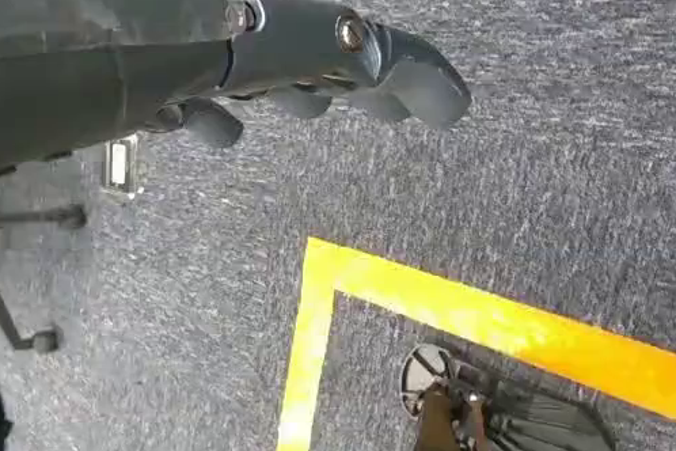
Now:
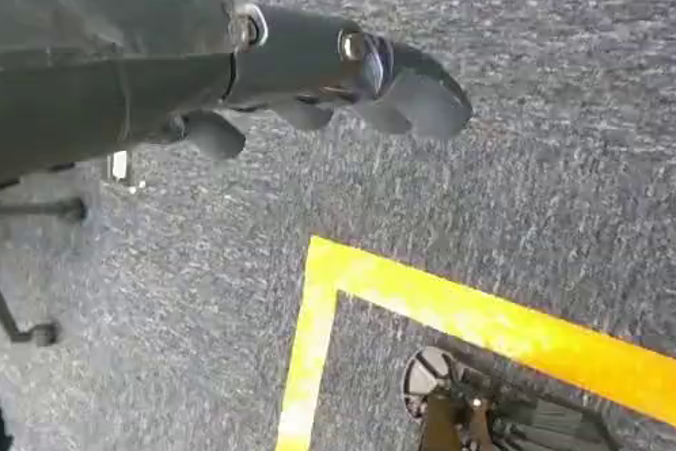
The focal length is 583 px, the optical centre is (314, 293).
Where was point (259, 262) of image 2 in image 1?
[258, 265]
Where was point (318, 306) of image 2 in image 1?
[315, 306]
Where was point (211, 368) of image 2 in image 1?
[211, 371]
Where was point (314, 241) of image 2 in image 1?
[311, 242]
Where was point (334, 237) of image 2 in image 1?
[330, 237]
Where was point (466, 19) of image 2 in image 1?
[456, 20]
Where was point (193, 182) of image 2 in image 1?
[191, 187]
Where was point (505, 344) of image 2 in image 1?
[500, 340]
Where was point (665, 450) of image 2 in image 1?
[661, 442]
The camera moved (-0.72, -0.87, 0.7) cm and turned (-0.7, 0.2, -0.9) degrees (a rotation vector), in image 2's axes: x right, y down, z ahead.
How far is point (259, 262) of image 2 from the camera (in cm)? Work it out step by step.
Same point in image 1: (258, 265)
Lens distortion: small
Without the rotation = (258, 265) rotated by (0.7, -0.2, 0.9) degrees = (256, 257)
Disparity in y = 257 - 262 = -5 px, too small to triangulate
Depth ≈ 90.8 cm
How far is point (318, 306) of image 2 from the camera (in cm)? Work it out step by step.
Same point in image 1: (315, 306)
Lens distortion: small
Without the rotation = (315, 306) rotated by (0.7, -0.2, 0.9) degrees = (313, 299)
Disparity in y = 299 - 306 = -7 px, too small to triangulate
Depth ≈ 84.8 cm
